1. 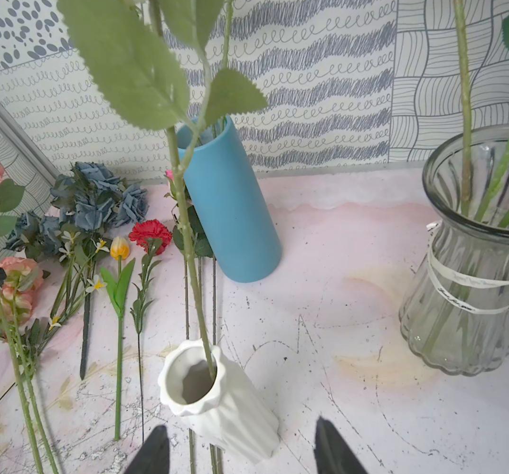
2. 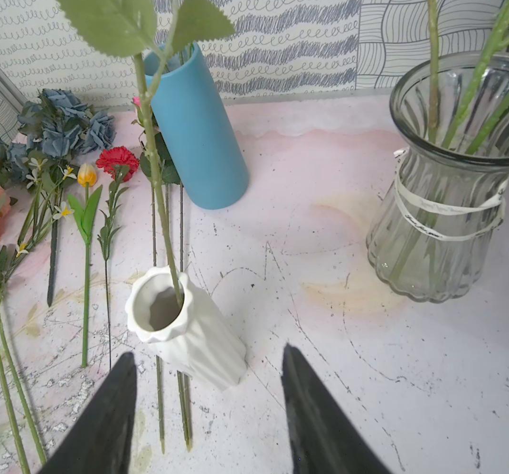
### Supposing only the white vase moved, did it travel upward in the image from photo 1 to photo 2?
yes

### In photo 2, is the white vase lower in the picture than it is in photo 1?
no

